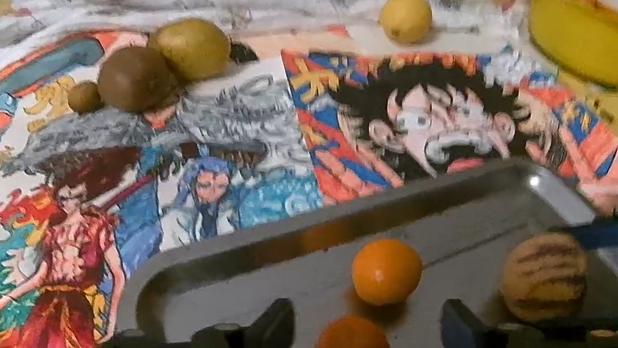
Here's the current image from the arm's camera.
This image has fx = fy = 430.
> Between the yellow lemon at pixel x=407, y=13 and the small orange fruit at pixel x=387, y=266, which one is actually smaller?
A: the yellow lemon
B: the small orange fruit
B
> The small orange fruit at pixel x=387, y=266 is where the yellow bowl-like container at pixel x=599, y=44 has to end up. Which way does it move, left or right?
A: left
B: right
A
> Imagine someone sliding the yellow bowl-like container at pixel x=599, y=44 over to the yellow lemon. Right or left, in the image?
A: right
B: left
B
